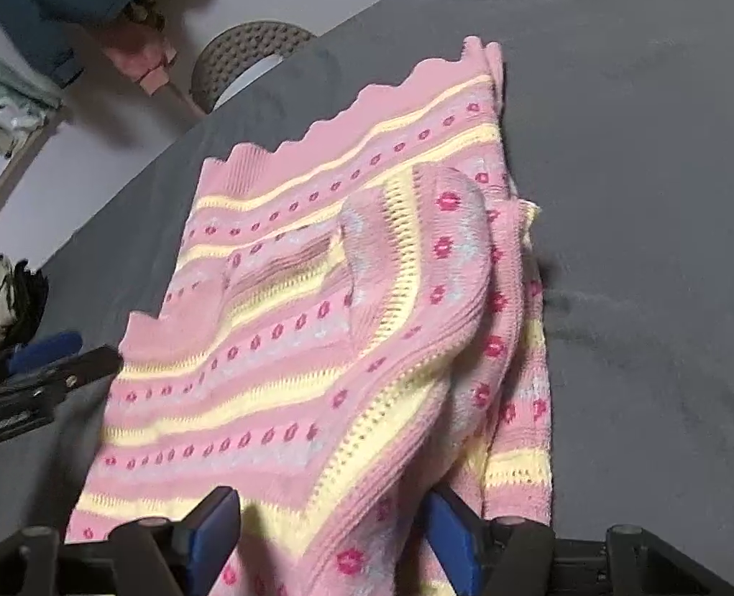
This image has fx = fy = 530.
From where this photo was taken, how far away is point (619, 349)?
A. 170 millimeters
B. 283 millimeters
A
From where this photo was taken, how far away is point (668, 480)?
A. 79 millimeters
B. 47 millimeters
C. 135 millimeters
C
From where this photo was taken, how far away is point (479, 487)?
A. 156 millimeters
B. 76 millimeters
A
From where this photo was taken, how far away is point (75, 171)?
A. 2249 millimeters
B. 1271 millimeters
B
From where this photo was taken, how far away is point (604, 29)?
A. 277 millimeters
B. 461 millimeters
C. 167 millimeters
A
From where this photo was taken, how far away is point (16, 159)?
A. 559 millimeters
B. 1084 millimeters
B
